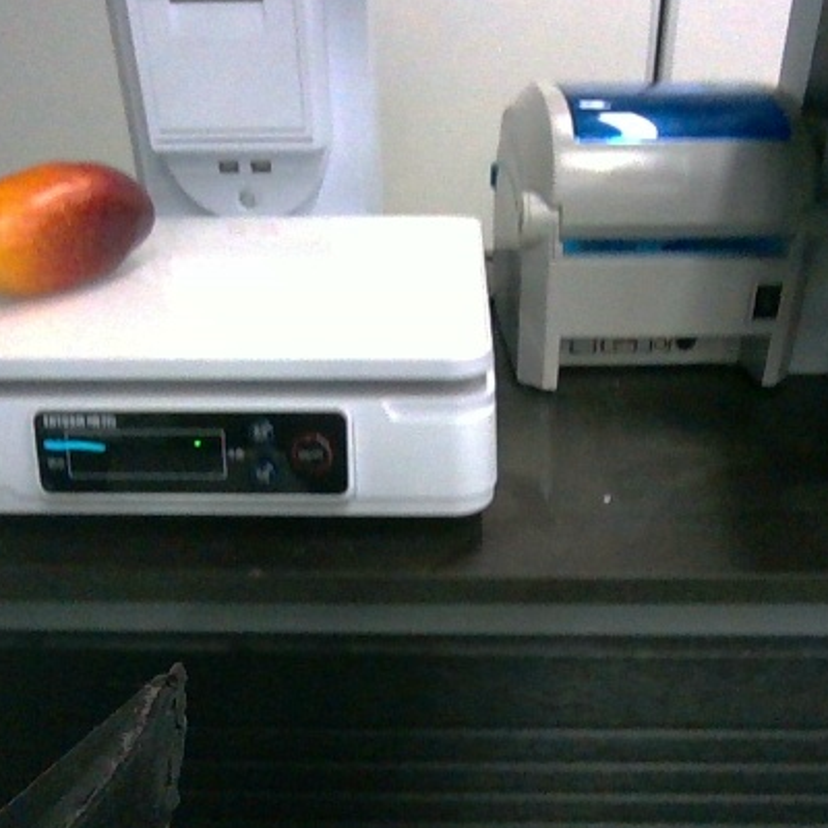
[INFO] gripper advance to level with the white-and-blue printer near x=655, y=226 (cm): 42.0
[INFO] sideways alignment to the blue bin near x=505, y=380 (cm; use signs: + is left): Not in this picture
